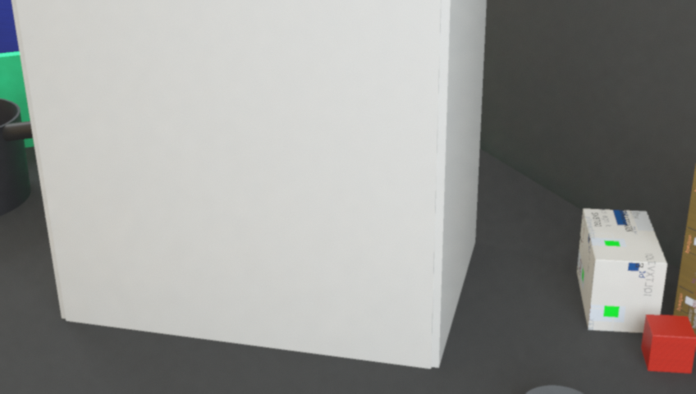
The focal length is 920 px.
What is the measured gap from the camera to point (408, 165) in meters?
0.782

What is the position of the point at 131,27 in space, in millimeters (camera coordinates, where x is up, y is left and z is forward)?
(147, 188, 797)

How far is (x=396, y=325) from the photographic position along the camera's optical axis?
84.8cm

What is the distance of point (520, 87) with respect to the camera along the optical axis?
134.2cm

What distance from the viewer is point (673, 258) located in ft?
3.614

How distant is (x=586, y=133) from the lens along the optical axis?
1.217 metres

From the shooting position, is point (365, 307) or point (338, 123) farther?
point (365, 307)

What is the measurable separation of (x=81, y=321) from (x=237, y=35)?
1.179ft

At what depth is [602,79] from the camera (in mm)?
1168

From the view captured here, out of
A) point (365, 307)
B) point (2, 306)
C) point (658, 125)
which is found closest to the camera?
point (365, 307)

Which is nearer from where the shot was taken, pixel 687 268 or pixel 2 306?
pixel 687 268

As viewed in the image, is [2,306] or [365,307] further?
[2,306]

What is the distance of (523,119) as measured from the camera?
135.0cm

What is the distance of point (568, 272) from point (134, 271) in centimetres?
47.4

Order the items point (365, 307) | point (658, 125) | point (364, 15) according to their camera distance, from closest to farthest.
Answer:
point (364, 15)
point (365, 307)
point (658, 125)

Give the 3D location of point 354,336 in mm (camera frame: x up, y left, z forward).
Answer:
(-131, -7, 864)

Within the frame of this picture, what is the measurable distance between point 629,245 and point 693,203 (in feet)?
0.284

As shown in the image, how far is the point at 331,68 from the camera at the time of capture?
0.766m

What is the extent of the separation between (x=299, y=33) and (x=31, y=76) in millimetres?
264

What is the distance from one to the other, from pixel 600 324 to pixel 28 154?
0.901m

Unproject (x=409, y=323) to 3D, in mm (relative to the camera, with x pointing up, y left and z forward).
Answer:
(-117, -57, 844)

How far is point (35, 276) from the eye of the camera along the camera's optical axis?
1035 mm

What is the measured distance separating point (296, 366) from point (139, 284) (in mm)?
177
